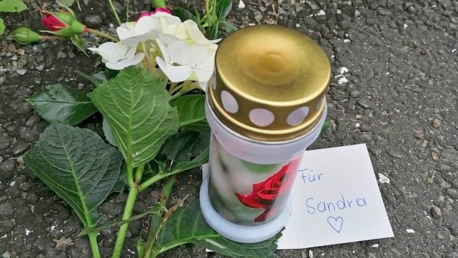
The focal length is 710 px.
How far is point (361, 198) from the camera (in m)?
0.539
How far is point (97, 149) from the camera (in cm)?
50.0
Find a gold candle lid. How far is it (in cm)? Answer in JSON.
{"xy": [269, 83], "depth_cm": 38.2}
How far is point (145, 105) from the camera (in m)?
0.462
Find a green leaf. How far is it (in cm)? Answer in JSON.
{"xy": [75, 168], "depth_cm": 48.7}
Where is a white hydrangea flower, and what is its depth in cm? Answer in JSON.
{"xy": [170, 44], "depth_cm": 46.5}
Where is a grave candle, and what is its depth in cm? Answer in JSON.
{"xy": [260, 128], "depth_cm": 38.7}
